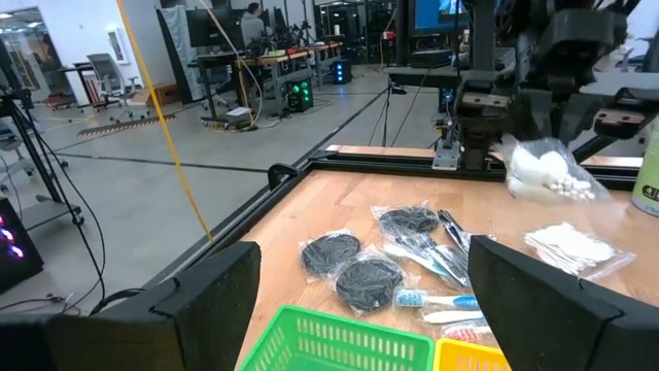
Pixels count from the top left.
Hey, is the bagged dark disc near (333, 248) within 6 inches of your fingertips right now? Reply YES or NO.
NO
